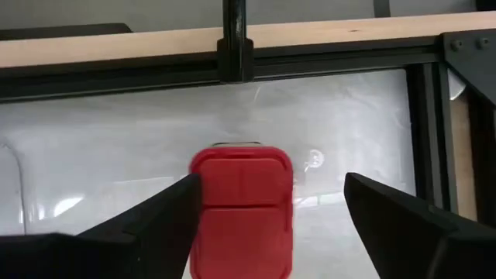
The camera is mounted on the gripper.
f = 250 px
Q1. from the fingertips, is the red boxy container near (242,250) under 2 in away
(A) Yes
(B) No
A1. A

